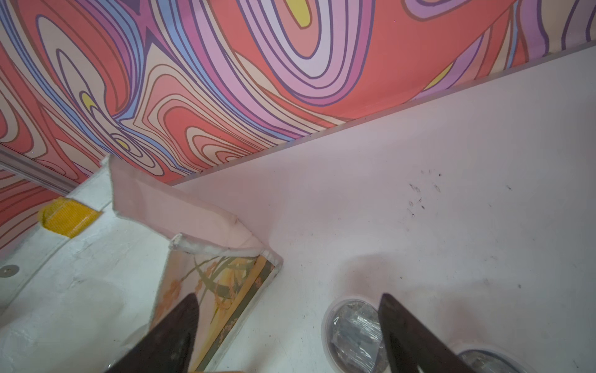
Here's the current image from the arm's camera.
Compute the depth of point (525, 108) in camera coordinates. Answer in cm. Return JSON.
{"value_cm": 30.8}
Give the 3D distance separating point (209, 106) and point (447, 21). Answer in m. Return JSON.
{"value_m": 0.437}
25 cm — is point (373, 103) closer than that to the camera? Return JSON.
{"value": false}
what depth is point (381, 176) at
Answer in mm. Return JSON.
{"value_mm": 341}
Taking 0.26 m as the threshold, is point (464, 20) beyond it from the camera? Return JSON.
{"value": true}
